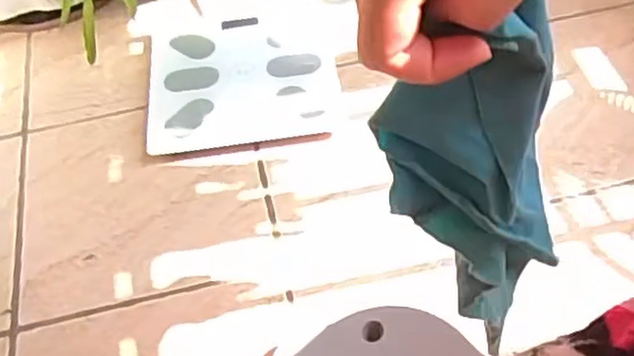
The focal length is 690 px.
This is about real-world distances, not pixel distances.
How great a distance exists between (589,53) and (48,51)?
0.790 metres

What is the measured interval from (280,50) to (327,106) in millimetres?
132

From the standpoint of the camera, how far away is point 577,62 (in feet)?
3.121

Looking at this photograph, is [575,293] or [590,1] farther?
[590,1]

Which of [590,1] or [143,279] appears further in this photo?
[590,1]

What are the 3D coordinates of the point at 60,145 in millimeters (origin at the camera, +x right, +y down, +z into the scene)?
(-342, -43, 929)

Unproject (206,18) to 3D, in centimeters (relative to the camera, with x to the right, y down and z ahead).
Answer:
(-16.7, -24.0, 104.7)

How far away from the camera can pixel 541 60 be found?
0.906 ft

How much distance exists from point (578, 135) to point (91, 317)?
626mm

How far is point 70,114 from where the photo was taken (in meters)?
0.962

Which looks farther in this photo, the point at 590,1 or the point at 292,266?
the point at 590,1

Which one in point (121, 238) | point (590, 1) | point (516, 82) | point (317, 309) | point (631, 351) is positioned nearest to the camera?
point (516, 82)

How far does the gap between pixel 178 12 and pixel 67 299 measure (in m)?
0.489

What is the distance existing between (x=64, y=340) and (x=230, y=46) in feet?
1.515

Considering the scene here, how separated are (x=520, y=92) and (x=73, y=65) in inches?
34.33

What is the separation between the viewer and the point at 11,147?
0.929 m

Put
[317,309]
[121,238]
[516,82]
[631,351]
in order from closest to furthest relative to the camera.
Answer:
[516,82], [631,351], [317,309], [121,238]

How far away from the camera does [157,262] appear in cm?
79.7

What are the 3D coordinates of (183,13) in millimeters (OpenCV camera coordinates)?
(-204, -251, 1063)

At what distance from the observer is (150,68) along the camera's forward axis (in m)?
0.991

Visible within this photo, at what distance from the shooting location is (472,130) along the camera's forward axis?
0.970 feet

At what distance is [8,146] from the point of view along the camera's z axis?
936 mm

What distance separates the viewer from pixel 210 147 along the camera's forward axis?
89.0cm
